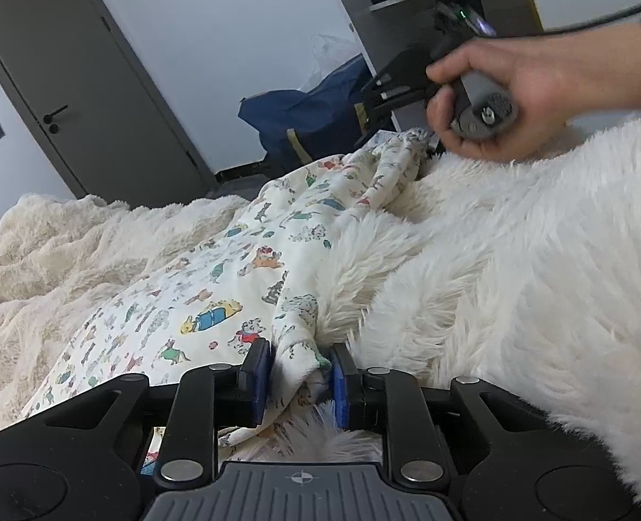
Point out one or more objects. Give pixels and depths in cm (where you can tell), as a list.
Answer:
- white long-fur throw (557,280)
- cream plush blanket (62,263): 59.5 cm
- blue bag (310,118): 126.4 cm
- grey door (67,80): 170.0 cm

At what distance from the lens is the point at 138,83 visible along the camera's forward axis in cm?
203.7

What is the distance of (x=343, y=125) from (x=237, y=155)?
3.977ft

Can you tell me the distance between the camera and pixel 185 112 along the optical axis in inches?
87.13

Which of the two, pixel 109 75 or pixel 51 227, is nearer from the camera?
pixel 51 227

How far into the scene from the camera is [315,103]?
126.0 cm

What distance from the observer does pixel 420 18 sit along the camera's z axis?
3.323 ft

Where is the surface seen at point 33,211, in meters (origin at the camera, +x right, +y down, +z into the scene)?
(-0.572, -0.098, 0.658)

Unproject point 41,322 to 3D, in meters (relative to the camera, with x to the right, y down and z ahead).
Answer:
(-0.336, 0.075, 0.400)

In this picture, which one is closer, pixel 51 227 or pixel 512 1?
pixel 51 227

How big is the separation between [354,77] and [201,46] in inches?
42.74

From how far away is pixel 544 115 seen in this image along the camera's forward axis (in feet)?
0.667

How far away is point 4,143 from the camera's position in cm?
148.3

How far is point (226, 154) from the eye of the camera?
2333 millimetres

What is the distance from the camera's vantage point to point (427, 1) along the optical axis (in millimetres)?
934

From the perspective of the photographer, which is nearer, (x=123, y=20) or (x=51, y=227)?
(x=51, y=227)

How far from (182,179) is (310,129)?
1.328m

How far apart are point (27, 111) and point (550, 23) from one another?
2.193m
